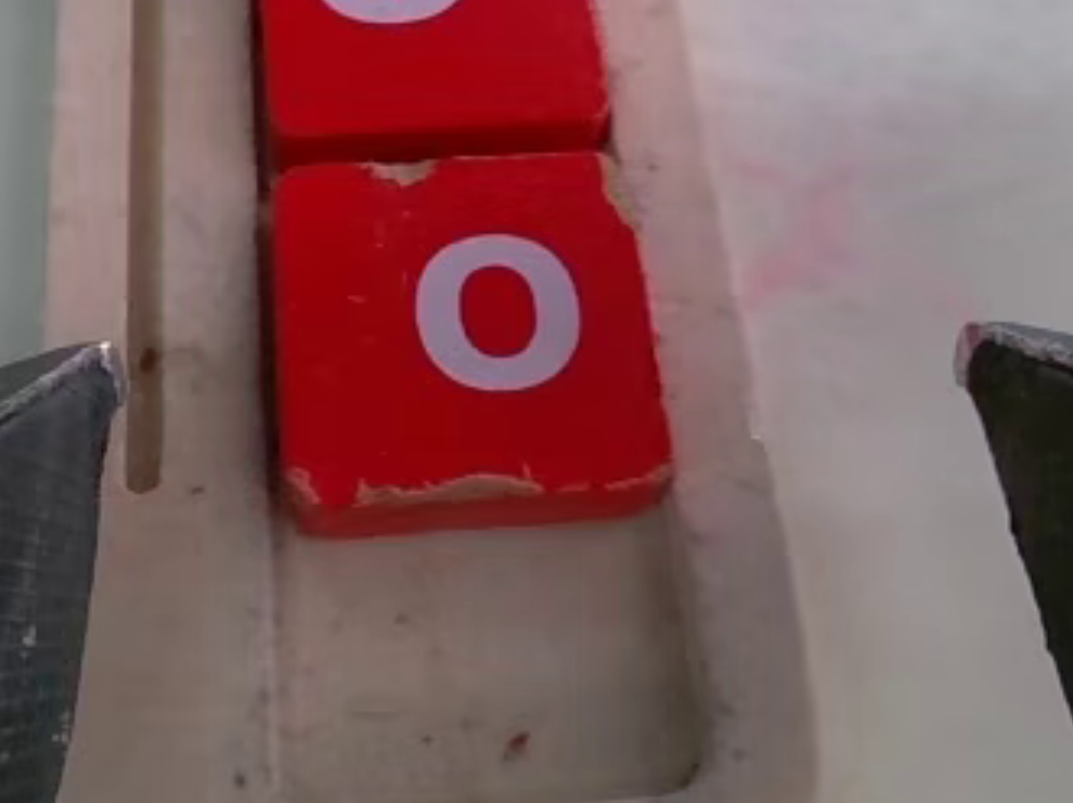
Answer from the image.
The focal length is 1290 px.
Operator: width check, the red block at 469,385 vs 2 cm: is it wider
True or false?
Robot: True
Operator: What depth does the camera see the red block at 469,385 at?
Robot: 10.6 cm
